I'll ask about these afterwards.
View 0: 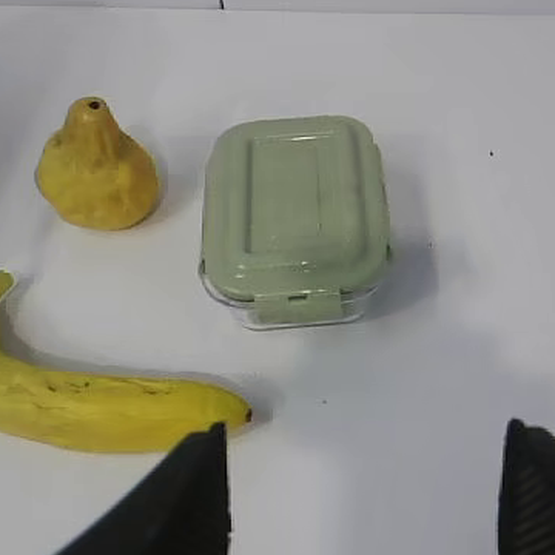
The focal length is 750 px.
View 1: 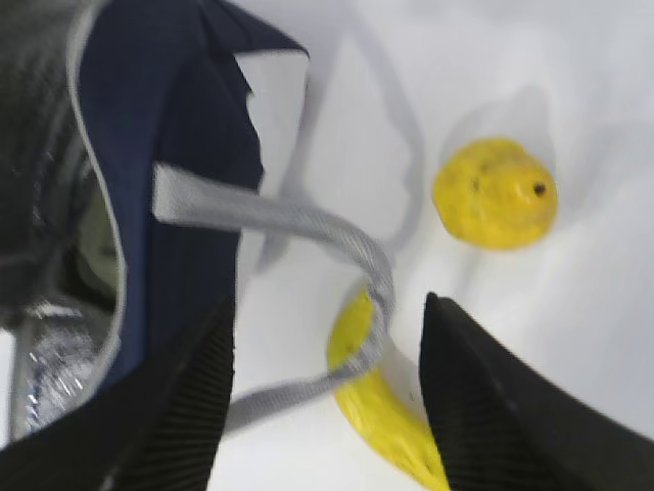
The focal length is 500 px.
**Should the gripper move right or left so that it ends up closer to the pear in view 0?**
Left.

